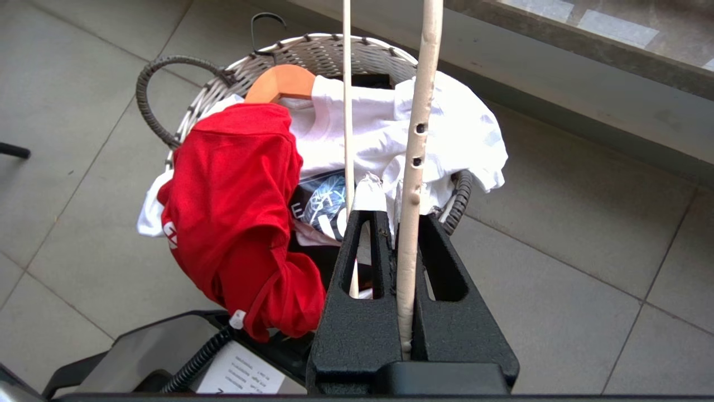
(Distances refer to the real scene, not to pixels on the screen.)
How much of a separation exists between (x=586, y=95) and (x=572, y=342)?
1.383 feet

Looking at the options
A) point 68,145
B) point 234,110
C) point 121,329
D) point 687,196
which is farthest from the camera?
point 68,145

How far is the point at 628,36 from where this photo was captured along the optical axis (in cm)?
44.5

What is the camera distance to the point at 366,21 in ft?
2.262

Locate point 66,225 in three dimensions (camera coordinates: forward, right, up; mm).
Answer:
(886, -723, -56)

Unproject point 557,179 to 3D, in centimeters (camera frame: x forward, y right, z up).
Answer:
(68.7, 37.4, 4.5)

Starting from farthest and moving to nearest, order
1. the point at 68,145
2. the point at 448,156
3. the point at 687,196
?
1. the point at 68,145
2. the point at 687,196
3. the point at 448,156

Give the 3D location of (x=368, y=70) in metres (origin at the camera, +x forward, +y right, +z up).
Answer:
(0.496, 0.011, 0.182)

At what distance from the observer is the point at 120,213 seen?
2.826 feet

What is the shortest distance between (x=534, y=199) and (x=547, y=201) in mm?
24

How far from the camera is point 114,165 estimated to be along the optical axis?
2.921 feet

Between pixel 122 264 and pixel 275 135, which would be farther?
pixel 122 264

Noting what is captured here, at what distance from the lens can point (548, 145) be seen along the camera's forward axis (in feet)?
2.298

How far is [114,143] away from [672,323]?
4.040 ft

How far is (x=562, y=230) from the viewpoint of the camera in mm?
669

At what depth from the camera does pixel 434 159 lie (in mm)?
363

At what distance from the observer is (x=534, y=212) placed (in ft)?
2.249

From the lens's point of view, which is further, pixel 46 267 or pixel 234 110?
pixel 46 267

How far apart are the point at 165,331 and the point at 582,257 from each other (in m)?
0.699

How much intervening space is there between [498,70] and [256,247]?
521 millimetres

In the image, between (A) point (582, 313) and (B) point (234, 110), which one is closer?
(B) point (234, 110)

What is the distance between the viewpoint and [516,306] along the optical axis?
661 millimetres

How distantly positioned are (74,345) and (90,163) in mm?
433
